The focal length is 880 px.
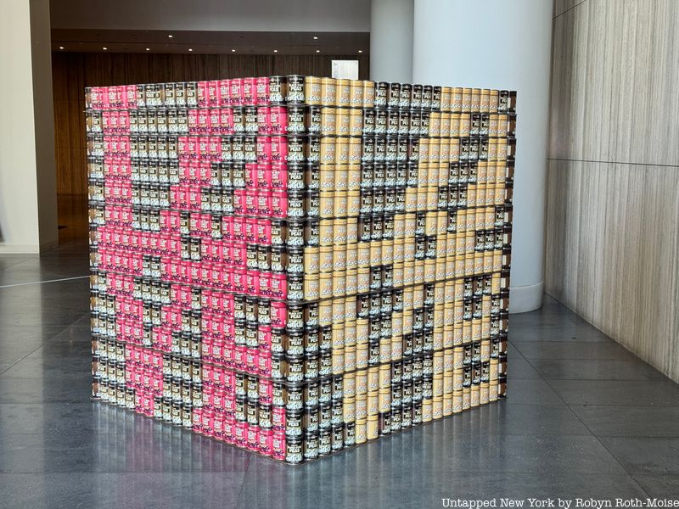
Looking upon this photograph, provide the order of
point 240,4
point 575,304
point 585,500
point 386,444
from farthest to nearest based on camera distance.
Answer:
point 240,4
point 575,304
point 386,444
point 585,500

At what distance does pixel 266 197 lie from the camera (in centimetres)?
470

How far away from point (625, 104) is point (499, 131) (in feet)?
7.77

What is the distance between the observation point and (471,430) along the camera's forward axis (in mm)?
5359

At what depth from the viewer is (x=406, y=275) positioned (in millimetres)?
5266

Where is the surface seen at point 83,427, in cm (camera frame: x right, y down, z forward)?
(-157, 106, 537)

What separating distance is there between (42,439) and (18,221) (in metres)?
9.06

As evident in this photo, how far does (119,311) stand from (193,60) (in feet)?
65.1

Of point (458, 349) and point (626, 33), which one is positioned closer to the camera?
point (458, 349)

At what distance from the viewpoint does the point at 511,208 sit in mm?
5961

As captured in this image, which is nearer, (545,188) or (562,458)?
(562,458)

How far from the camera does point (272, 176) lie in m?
4.66

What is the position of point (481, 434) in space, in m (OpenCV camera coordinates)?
(0.86, 1.09, 5.28)

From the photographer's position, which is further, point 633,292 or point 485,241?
point 633,292

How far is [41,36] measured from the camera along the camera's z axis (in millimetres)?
13758

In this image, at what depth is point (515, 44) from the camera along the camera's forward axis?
8469 millimetres

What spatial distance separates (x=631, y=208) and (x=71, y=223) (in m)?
13.1

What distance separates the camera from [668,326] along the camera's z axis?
6.55m

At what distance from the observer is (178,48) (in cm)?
2283

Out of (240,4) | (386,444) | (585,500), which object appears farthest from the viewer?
(240,4)

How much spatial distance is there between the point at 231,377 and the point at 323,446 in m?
0.66

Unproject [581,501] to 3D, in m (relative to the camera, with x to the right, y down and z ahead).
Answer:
(1.19, 1.21, 4.30)

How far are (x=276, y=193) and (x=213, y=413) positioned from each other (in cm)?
142
